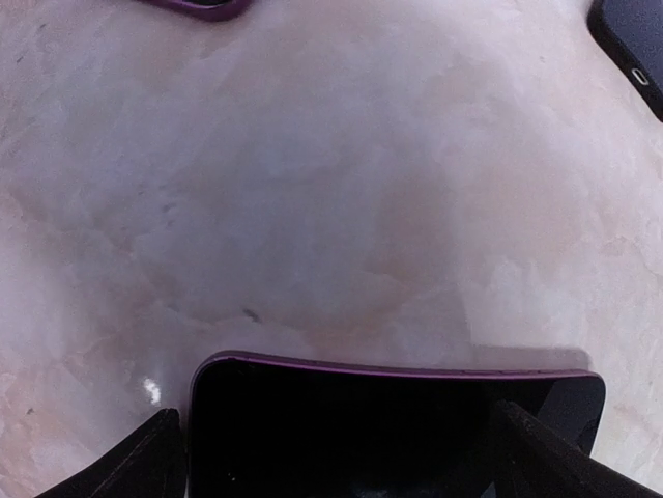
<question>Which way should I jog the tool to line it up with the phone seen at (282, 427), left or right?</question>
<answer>Left.</answer>
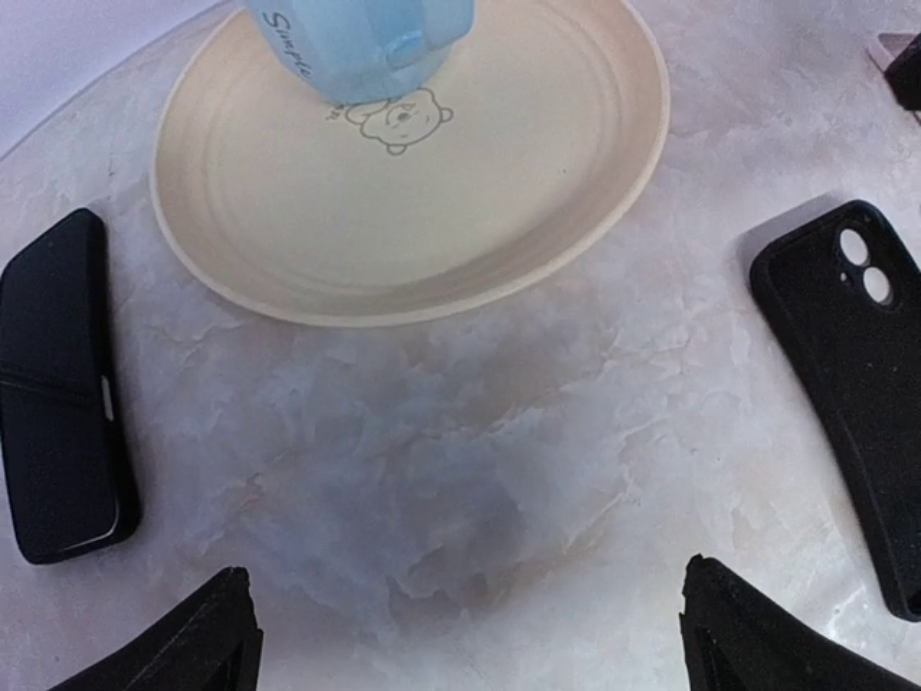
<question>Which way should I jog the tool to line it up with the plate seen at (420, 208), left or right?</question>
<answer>Left.</answer>
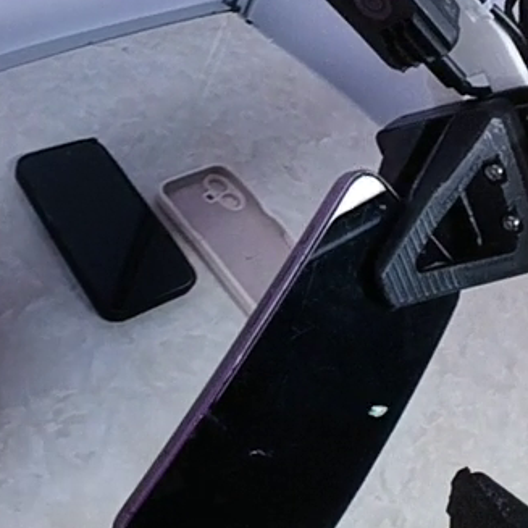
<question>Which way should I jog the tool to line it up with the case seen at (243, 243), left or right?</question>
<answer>Right.</answer>
